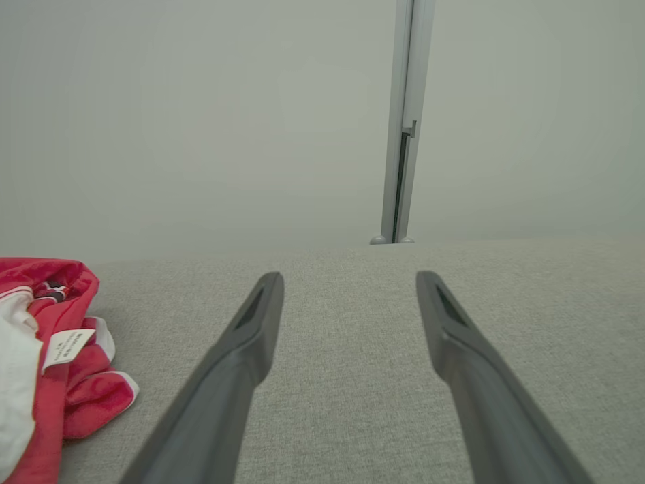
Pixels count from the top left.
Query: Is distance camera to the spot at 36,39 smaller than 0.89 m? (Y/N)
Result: Y
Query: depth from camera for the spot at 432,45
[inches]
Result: 24.2 in
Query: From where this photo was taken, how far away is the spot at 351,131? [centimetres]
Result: 68.6 cm
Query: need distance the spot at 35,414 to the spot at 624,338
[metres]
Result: 0.430 m
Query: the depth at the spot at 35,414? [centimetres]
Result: 18.1 cm
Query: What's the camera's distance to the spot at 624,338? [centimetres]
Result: 25.8 cm
